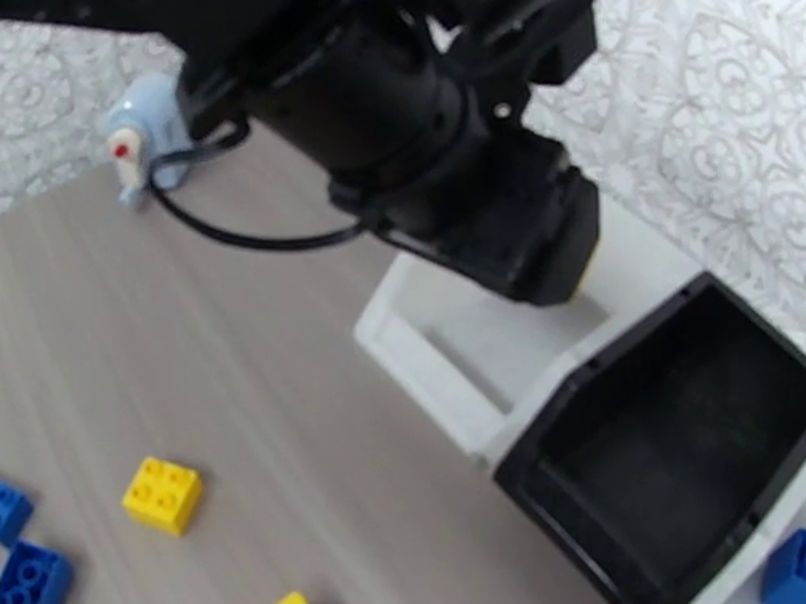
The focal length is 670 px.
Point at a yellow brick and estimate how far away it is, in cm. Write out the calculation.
Pixel: (164, 494)
Opposite edges: (133, 480), (194, 508)
Size in pixels = √((194 − 133)² + (508 − 480)²) = 67 px
Real size ≈ 3.7 cm
Depth = focal length × real size / size in pixels = 670 × 3.7 / 67 = 37.0 cm
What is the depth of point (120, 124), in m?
0.488
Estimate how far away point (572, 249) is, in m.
0.266
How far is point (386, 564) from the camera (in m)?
0.337
